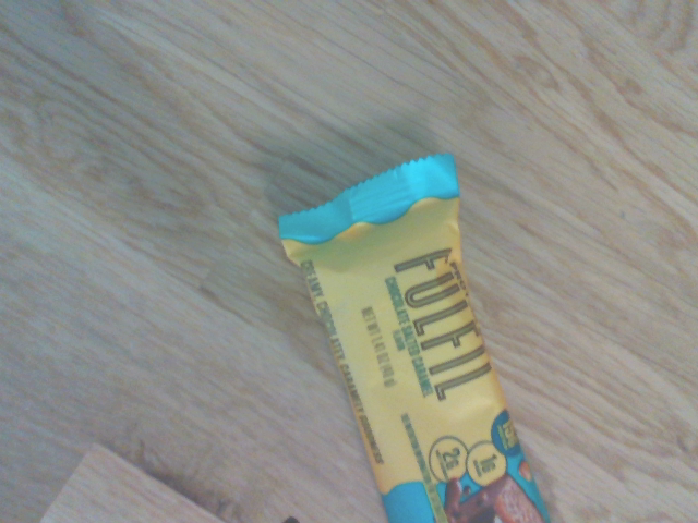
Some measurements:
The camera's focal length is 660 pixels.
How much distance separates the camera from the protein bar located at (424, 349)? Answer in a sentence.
I'd estimate 19.1 cm.

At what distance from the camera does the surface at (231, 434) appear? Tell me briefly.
20.3 cm.

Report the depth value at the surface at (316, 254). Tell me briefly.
About 19.6 cm.

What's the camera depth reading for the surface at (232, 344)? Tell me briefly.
Estimated at 20.4 cm.

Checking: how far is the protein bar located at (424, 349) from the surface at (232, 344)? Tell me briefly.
About 5.9 cm, straight-line.

